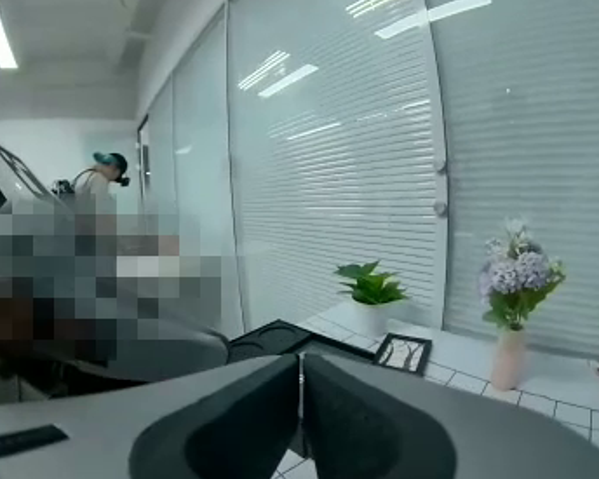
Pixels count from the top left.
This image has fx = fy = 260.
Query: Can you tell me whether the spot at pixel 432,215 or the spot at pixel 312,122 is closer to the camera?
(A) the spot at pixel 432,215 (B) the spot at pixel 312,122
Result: A
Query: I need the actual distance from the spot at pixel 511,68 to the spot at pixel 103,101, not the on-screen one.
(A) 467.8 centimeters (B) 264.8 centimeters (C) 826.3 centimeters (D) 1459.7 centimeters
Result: A
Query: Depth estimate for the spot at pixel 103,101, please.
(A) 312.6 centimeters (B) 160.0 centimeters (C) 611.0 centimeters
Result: A
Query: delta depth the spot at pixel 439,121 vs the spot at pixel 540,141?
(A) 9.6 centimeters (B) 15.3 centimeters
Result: B
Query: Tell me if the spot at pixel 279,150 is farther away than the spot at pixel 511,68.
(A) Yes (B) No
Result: A
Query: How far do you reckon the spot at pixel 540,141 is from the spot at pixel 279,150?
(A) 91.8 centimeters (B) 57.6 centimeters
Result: A
